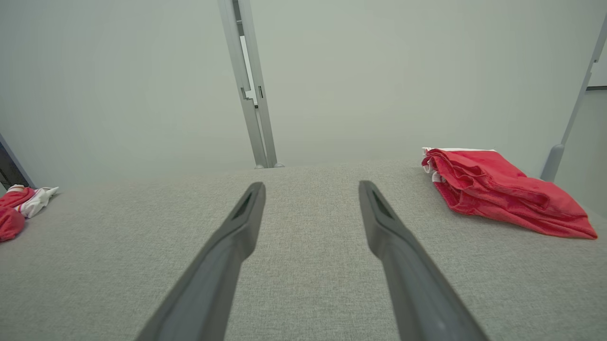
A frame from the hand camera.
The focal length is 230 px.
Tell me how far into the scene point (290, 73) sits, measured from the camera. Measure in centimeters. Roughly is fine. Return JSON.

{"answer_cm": 68}

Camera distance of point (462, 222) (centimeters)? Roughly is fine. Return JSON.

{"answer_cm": 29}

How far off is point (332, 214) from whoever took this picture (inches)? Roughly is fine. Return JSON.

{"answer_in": 13}

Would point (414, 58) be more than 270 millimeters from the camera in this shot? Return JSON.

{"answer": true}

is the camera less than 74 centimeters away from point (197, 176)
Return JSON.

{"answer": true}

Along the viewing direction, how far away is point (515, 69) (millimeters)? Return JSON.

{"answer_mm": 641}

